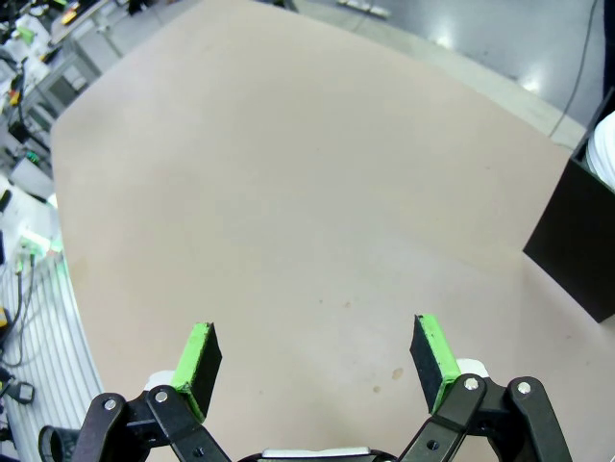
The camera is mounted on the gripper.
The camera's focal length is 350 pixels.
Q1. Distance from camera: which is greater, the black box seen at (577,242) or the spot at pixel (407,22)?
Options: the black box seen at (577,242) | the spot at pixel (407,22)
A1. the spot at pixel (407,22)

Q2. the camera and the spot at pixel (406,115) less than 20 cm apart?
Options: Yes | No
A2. No

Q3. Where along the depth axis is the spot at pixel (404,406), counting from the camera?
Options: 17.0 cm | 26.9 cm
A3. 26.9 cm

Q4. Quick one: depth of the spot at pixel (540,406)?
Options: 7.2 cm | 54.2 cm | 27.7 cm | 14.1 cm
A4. 7.2 cm

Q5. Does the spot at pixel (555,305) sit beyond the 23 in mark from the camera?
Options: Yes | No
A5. No

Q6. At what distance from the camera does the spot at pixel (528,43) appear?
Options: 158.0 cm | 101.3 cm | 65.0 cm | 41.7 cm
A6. 158.0 cm

